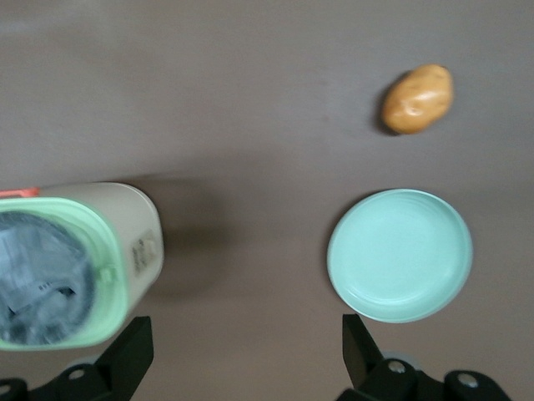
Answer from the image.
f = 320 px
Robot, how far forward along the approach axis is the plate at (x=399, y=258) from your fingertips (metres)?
Looks like 0.308 metres.

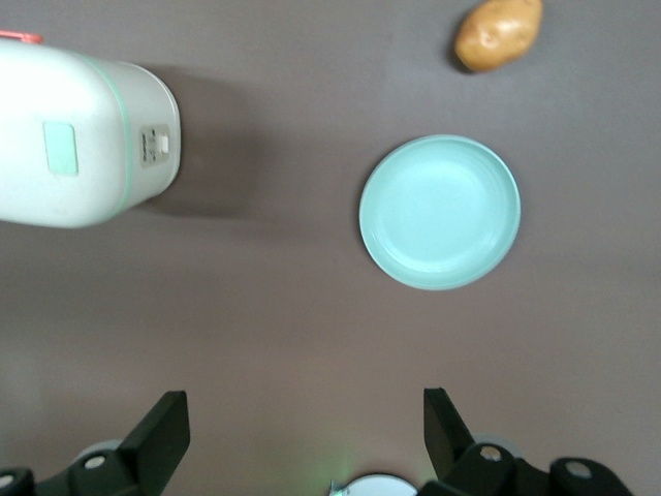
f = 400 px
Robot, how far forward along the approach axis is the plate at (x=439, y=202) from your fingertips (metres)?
Looks like 0.366 metres.

